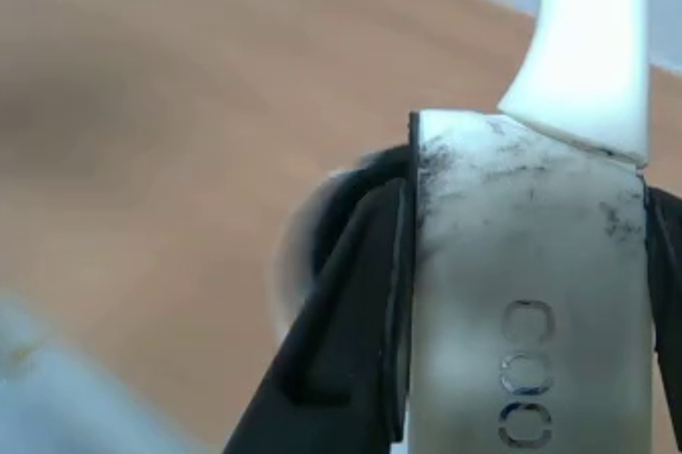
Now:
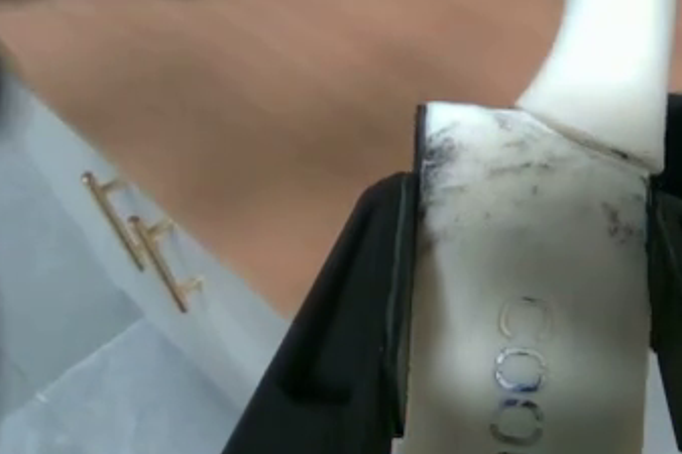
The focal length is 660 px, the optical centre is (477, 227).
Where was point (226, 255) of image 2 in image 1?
[33, 319]
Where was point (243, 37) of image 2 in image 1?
[64, 83]
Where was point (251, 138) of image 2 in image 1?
[67, 190]
